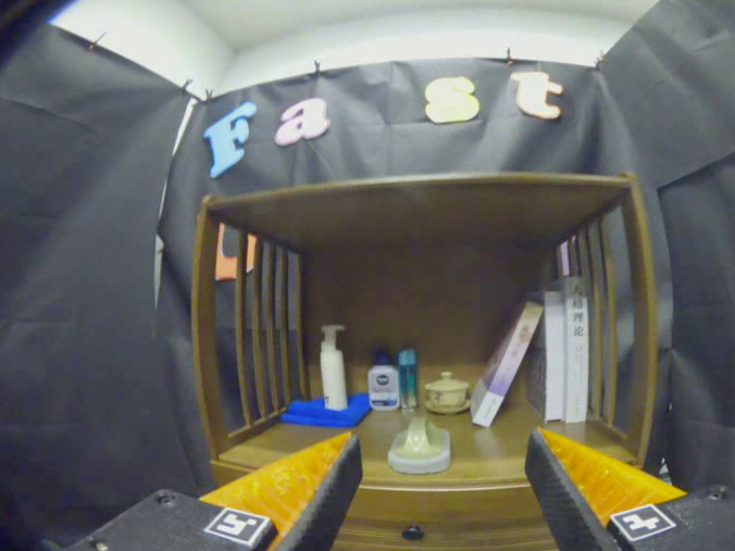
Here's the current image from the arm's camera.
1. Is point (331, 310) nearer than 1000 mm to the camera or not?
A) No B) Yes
B)
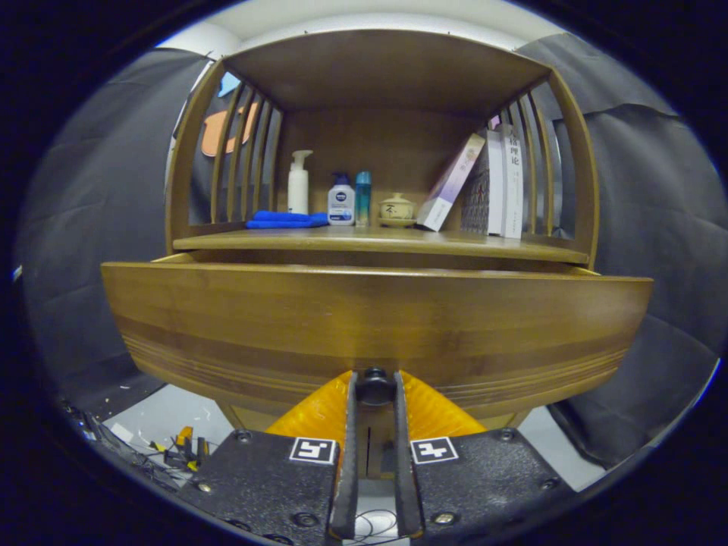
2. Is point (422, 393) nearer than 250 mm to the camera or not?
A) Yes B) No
A)
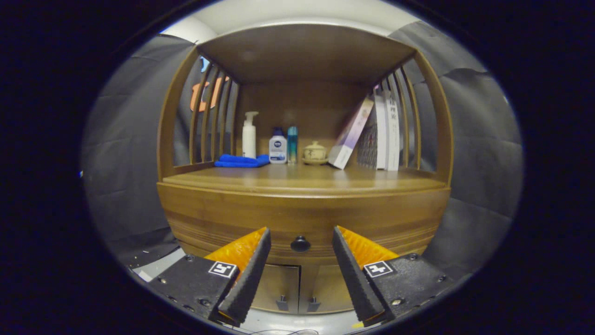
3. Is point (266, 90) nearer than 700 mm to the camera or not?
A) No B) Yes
B)
